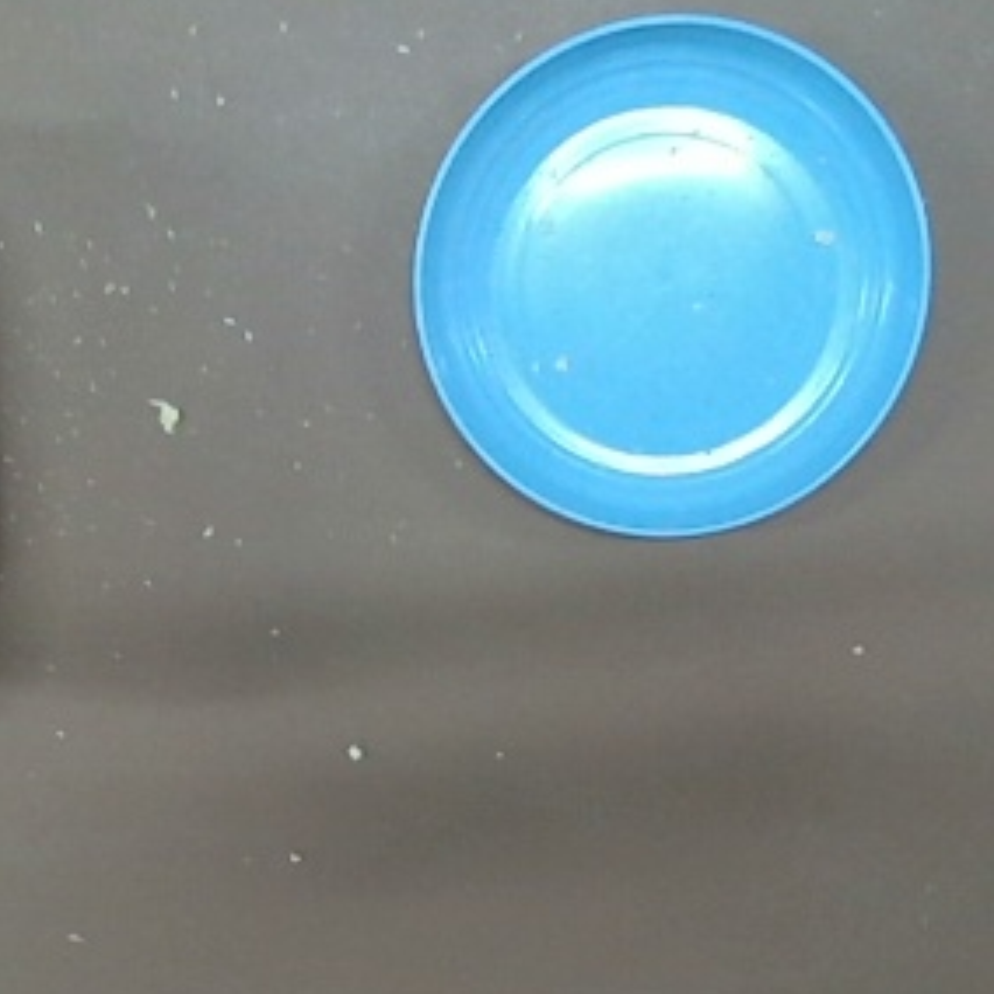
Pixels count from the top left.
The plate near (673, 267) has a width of 7.8 in.
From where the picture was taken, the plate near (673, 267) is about 21.3 in away.
